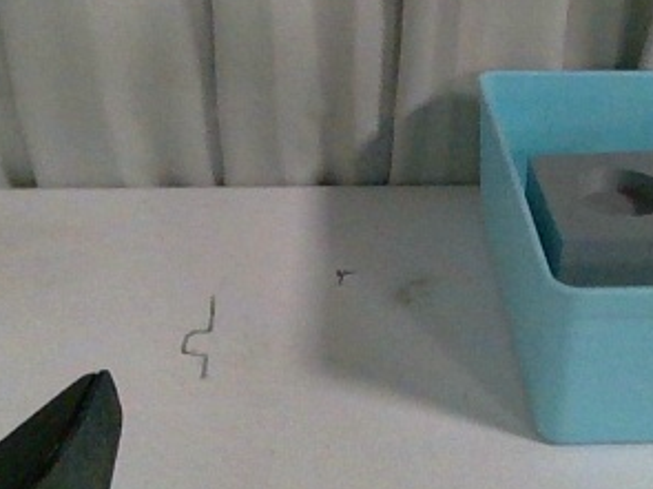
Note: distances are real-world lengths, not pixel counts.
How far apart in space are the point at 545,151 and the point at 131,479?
34.1cm

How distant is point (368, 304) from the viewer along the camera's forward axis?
1.751 ft

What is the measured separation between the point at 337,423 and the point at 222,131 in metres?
0.251

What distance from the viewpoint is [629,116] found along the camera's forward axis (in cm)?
58.2

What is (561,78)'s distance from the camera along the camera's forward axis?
568 mm

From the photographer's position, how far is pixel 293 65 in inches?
22.99

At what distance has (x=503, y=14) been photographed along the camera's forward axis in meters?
0.557

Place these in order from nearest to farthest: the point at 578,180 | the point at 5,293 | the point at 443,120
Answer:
the point at 578,180 → the point at 5,293 → the point at 443,120

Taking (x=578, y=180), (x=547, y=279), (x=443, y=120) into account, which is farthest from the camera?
(x=443, y=120)

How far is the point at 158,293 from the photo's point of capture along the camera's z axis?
549mm

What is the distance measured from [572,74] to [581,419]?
245 millimetres

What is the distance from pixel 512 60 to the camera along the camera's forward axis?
0.580m

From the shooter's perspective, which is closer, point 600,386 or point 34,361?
point 600,386

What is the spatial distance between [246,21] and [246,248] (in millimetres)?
147

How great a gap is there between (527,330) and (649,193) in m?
0.108

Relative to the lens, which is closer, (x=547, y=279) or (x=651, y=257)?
(x=547, y=279)

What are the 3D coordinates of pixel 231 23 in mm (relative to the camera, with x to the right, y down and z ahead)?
(-60, -142, 563)

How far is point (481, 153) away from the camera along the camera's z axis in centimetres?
57.6

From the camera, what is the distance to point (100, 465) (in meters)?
0.098

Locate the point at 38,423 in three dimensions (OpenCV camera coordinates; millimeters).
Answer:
(-28, 18, 90)

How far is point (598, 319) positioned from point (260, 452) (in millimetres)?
176

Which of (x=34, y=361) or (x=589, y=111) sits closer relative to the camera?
(x=34, y=361)

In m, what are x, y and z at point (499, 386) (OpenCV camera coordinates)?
(0.093, 0.076, 0.475)
